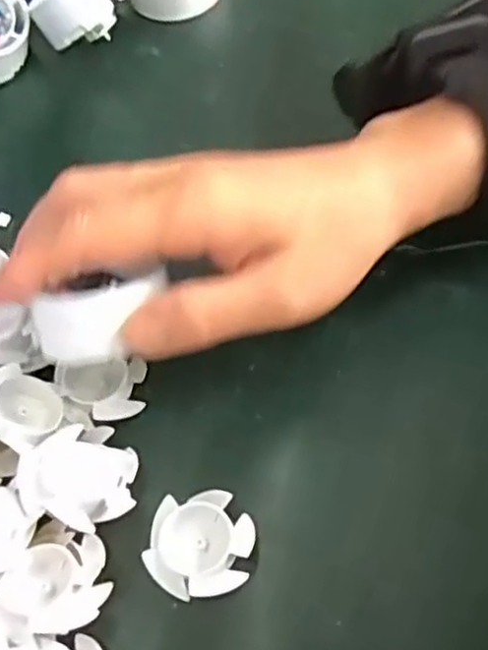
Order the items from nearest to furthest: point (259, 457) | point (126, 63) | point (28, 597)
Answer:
point (28, 597), point (259, 457), point (126, 63)

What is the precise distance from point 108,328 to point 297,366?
0.087 metres

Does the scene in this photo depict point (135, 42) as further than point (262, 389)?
Yes

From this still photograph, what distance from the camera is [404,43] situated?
0.297 m

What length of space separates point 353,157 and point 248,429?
11.1cm

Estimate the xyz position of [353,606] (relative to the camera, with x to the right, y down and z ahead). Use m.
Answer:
(0.040, 0.104, 0.250)

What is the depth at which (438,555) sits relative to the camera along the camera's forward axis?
260 millimetres

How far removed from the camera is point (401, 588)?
254 mm

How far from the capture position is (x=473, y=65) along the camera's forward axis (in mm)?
287

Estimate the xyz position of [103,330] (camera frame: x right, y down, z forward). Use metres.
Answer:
(-0.050, 0.003, 0.254)

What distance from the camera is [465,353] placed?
30.2 centimetres

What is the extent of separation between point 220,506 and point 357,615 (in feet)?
0.210

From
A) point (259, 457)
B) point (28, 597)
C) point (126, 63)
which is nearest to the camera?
point (28, 597)

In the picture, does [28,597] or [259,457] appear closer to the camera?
[28,597]

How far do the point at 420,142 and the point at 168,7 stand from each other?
214 millimetres

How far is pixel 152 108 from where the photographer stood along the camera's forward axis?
0.403 m

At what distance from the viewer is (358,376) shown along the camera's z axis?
298 millimetres

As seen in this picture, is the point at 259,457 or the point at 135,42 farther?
the point at 135,42

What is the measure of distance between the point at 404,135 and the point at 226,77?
0.154 metres

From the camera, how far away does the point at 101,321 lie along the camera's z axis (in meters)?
0.254

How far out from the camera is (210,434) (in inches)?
11.44

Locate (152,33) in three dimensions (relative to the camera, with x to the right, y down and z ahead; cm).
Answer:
(-5.1, -15.8, 42.7)

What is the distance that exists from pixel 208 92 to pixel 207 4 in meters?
0.066
